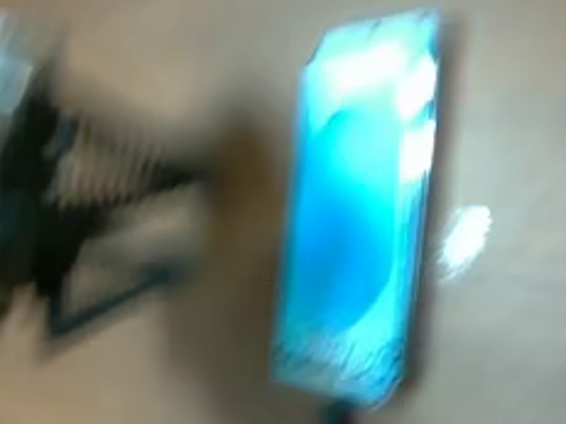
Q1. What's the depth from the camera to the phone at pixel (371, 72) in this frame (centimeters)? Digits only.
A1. 32.5

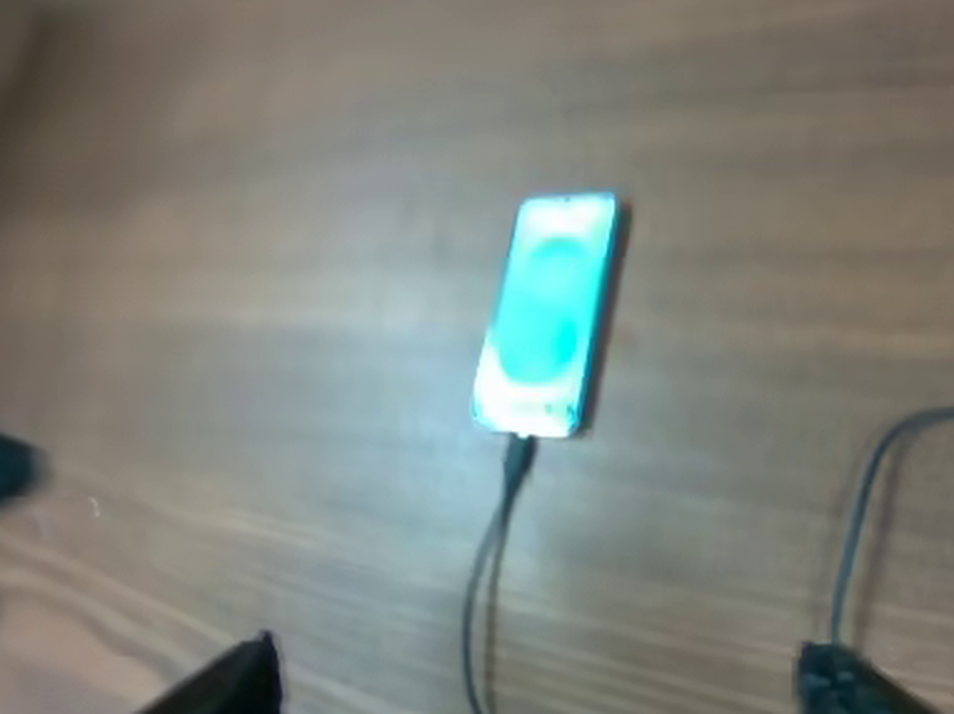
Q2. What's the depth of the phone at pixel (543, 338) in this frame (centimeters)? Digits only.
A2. 47.0

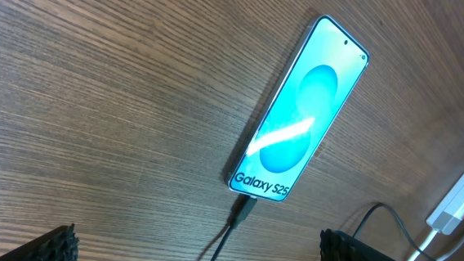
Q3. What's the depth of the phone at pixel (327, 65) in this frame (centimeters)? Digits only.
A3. 20.1

